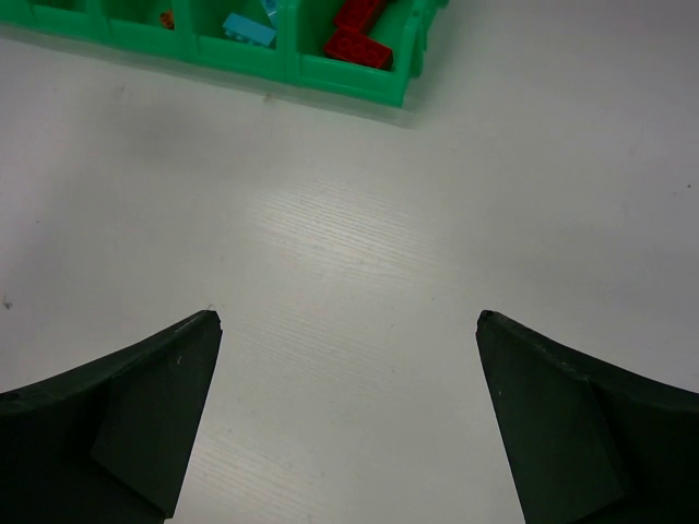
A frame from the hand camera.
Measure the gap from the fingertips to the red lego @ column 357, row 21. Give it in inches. Roughly 15 in.
